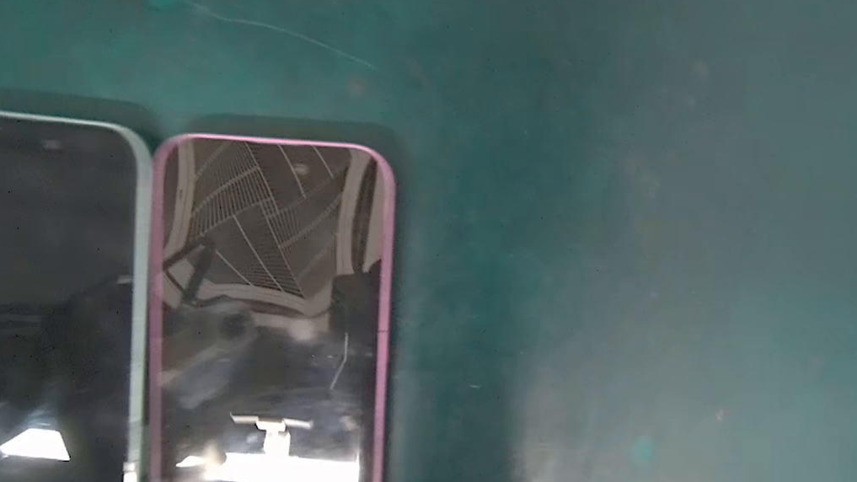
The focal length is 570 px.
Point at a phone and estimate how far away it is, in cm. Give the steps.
Pixel: (275, 216)
Endpoints: (150, 361), (386, 372)
Size in the image = √((386 - 150)² + (372 - 361)²) = 236 px
Real size ≈ 7.5 cm
Distance = focal length × real size / size in the image = 570 × 7.5 / 236 = 18.1 cm
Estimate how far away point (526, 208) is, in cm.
18.5
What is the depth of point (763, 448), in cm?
19.5
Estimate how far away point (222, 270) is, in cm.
17.7
